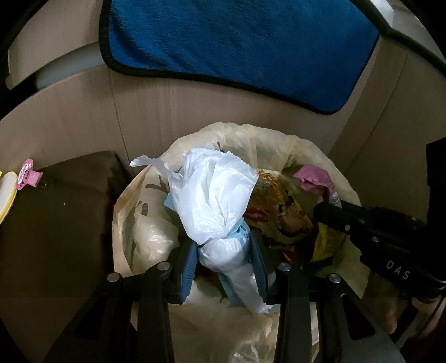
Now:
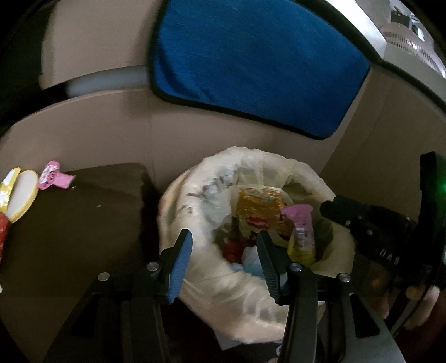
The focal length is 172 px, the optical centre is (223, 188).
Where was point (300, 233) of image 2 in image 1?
moved
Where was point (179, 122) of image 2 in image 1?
[149, 99]
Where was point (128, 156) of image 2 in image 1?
[99, 144]
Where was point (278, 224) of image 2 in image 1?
[277, 217]
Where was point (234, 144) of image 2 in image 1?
[219, 120]
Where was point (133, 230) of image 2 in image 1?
[98, 231]
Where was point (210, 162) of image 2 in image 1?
[185, 141]
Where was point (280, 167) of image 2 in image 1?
[279, 146]
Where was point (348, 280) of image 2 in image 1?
on the gripper
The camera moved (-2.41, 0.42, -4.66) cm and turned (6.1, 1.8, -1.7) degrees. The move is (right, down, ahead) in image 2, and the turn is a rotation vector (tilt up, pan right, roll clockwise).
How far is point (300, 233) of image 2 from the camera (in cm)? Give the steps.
In image 1: it moved, so can't triangulate
Depth ≈ 19.5 cm
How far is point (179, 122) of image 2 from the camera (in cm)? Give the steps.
In image 1: (149, 99)
Lens distortion: too large to triangulate
Depth ≈ 20.9 cm
